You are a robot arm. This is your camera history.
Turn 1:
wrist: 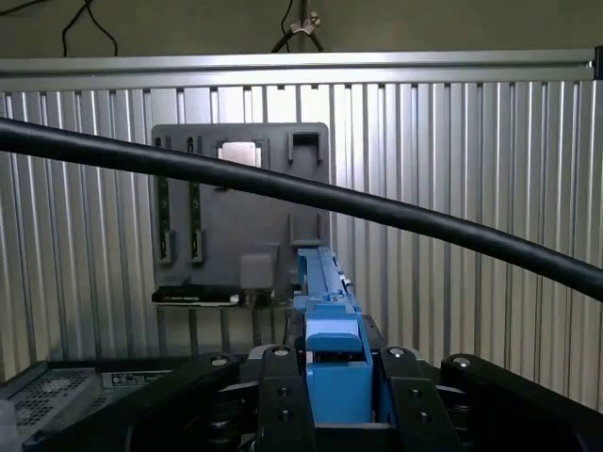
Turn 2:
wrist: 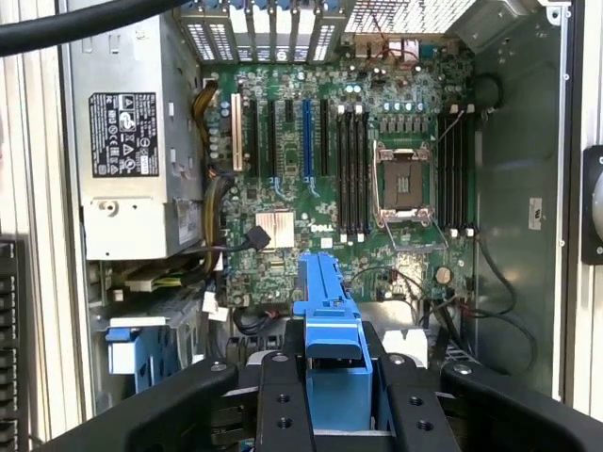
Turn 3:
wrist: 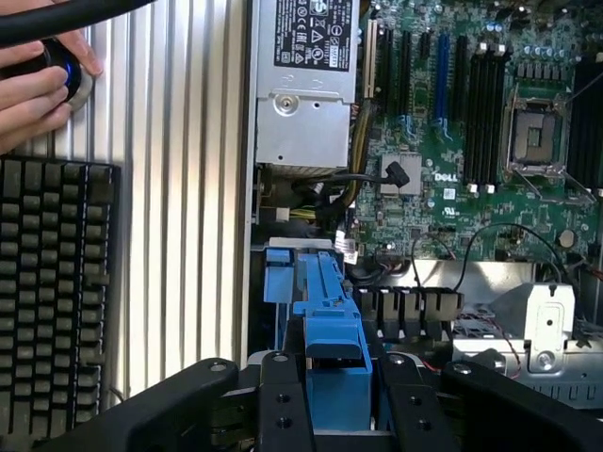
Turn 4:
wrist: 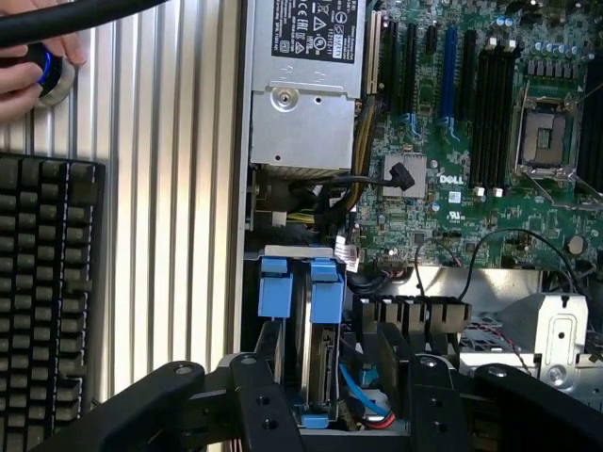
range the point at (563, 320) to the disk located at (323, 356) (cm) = 23
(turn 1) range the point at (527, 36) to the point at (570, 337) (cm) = 124
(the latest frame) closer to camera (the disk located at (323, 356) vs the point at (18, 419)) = disk located at (323, 356)
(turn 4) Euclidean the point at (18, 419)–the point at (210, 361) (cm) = 19
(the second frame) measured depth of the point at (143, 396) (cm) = 9
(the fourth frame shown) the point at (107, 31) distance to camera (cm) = 37
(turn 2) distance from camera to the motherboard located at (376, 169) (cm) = 45
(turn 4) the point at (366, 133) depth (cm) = 30
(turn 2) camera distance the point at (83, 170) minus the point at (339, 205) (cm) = -16
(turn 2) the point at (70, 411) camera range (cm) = 47
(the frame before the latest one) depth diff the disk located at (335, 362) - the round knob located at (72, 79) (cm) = -25
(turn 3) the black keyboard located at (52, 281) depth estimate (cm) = 38
